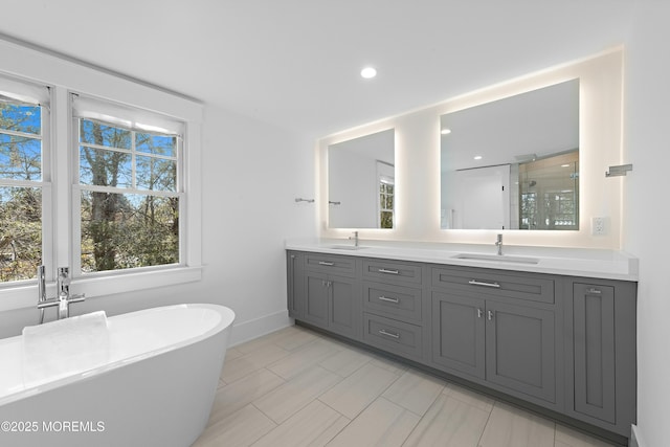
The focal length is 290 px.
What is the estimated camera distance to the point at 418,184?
283 cm

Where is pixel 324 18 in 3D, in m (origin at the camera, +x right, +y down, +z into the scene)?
(-0.06, -1.10, 1.54)

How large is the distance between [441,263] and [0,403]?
226 centimetres

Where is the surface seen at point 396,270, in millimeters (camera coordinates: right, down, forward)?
(506, 390, 2377)

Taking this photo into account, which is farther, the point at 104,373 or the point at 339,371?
the point at 339,371

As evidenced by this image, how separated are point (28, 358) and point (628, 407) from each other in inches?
123

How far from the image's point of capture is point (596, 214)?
6.31ft

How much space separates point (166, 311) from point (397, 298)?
1746 millimetres

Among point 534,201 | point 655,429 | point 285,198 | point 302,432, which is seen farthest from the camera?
point 285,198

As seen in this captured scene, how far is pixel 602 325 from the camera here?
1.51 m

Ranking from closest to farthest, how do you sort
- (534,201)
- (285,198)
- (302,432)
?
(302,432) → (534,201) → (285,198)

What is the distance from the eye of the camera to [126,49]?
181 centimetres

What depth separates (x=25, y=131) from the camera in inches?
73.8

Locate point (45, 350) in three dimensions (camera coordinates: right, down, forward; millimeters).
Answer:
(-1607, 703, 1596)

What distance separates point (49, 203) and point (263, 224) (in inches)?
65.2

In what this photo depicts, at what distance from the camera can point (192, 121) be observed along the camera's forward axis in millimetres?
2549

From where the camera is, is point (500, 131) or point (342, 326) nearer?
point (500, 131)

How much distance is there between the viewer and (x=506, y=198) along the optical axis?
2.34 m

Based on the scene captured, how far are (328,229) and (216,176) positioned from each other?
1.48 m

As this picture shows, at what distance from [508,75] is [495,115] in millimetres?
313

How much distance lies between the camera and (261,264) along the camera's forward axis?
3.10 meters

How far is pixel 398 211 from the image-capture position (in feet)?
9.81

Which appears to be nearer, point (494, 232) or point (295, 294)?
point (494, 232)
